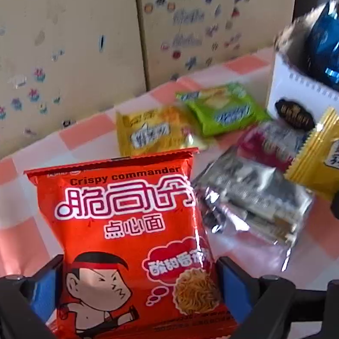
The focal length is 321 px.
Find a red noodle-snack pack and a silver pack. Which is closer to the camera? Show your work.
Red noodle-snack pack: at (131, 237), depth ≈ 13.4 cm
Silver pack: at (251, 198), depth ≈ 20.2 cm
Compare the depths: 13.4 < 20.2
Closer to the camera: red noodle-snack pack
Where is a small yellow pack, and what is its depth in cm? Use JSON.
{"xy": [152, 130], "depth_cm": 28.4}
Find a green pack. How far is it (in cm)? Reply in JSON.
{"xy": [221, 108], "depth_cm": 28.7}
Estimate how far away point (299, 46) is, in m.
0.255
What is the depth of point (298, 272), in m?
0.192
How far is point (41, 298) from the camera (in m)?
0.104
